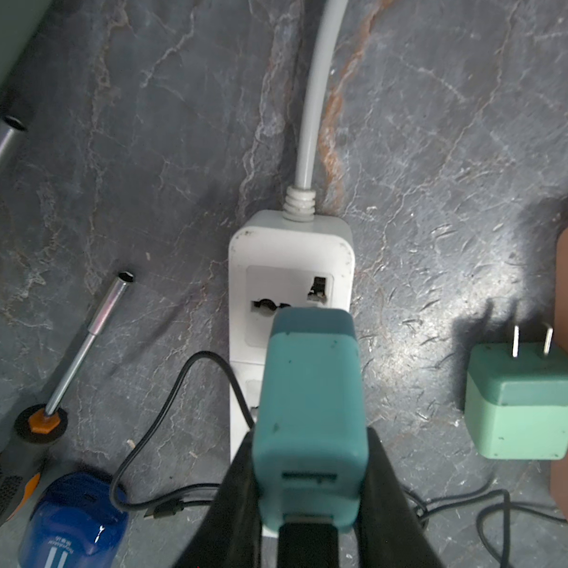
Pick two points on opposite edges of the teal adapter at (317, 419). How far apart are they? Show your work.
Real size ≈ 2.8 cm
Edge pixels: (258, 419), (366, 419)
Size in the image = 366 − 258 = 108 px
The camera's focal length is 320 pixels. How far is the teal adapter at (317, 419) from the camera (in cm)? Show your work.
Depth = focal length × real size / size in the image = 320 × 2.8 / 108 = 8.3 cm
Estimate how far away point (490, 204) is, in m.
0.138
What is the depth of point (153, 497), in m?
0.212
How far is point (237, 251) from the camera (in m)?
0.122
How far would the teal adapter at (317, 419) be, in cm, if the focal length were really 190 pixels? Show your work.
Depth = focal length × real size / size in the image = 190 × 2.8 / 108 = 4.9 cm
